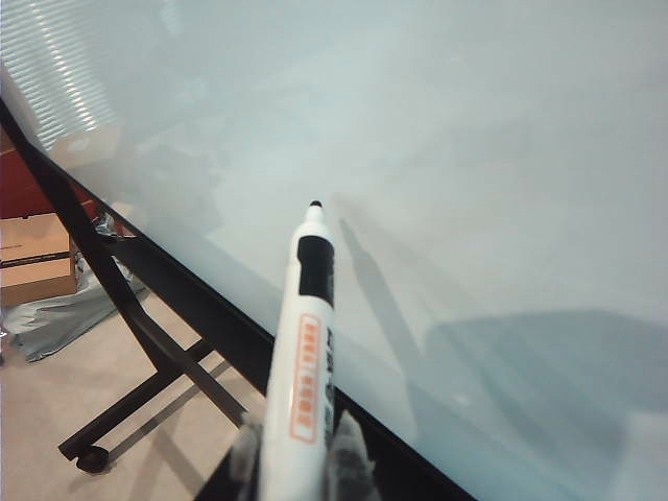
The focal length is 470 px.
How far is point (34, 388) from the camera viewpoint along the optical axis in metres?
1.46

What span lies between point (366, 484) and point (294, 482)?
1.3 centimetres

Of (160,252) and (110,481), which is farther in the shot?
(110,481)

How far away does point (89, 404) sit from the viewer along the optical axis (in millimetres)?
1389

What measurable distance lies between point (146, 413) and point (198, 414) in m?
0.15

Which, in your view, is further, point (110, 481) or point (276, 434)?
point (110, 481)

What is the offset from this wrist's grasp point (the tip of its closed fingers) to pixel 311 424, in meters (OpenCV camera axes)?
(0.003, -0.001, 0.003)

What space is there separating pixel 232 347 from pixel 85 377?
51.66 inches

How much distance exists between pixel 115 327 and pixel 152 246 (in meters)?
1.26

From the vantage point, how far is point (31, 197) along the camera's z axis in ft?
6.54

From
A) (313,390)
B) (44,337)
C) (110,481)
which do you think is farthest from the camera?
(44,337)

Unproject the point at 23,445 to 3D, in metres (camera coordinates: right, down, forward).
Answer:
(-0.874, 0.542, 1.309)

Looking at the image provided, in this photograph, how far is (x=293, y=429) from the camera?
96 mm

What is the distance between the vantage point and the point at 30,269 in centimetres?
170.0

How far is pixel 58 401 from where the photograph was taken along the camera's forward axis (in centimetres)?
141.3

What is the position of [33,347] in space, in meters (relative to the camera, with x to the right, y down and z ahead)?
(-1.029, 0.329, 1.602)

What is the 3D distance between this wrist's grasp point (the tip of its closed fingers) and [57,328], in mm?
1834

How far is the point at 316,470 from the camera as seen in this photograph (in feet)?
0.29

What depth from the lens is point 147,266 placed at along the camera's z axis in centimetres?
50.6

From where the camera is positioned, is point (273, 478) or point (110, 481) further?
point (110, 481)

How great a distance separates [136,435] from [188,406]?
0.480 ft

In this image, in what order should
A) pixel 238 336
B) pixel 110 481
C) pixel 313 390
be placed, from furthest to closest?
1. pixel 110 481
2. pixel 238 336
3. pixel 313 390

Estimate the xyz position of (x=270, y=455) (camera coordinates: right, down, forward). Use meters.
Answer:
(-0.013, 0.040, 0.092)

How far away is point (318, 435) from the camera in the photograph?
98 mm

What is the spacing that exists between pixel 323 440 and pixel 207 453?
125.8 centimetres
